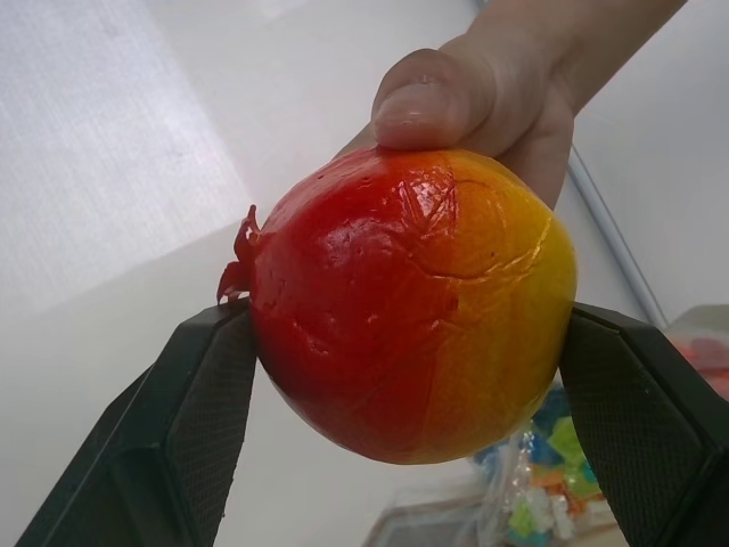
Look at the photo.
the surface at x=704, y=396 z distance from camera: 6.6 centimetres.
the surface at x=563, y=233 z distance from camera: 9.1 centimetres.
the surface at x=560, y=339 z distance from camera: 9.0 centimetres.
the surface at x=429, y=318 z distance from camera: 8.1 centimetres.
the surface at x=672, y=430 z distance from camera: 6.5 centimetres.
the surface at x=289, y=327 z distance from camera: 8.7 centimetres.
